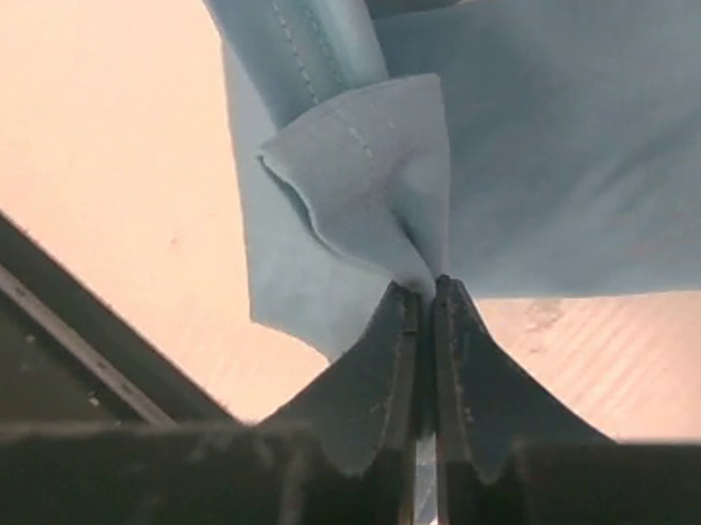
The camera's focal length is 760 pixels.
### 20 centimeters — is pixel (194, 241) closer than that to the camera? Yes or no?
no

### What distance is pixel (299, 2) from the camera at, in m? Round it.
Estimated at 0.15 meters.

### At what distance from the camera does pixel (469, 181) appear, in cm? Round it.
Around 24 centimeters.

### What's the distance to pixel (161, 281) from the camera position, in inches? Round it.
About 12 inches.

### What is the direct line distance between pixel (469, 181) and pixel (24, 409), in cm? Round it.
Roughly 23 centimeters.

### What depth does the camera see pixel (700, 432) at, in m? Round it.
0.23 meters from the camera.

